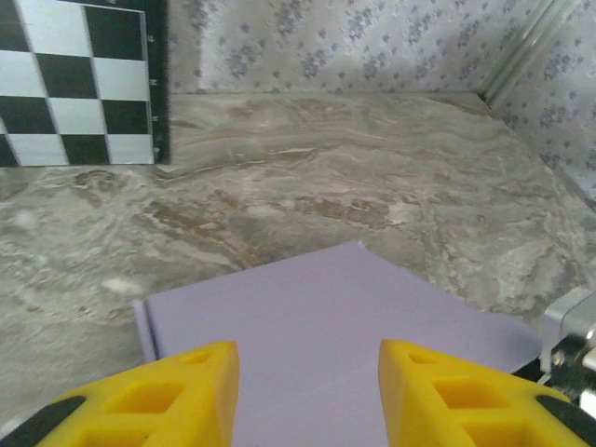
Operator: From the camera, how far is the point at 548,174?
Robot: 60.6cm
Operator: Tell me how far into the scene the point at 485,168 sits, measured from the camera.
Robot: 56.7cm
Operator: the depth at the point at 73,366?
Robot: 26.4cm
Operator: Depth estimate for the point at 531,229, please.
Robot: 50.3cm
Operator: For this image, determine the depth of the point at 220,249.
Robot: 35.6cm
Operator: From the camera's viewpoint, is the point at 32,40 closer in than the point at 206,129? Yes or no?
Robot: Yes
